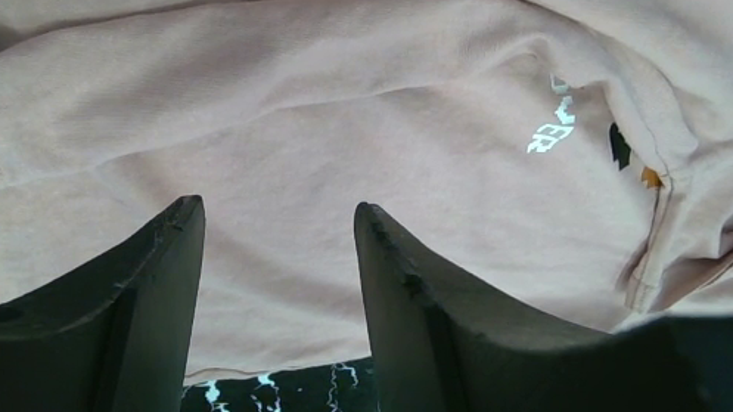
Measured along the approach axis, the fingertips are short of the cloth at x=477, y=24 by 0.081 m.
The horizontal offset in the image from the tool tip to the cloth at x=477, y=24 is 0.069 m to the right.
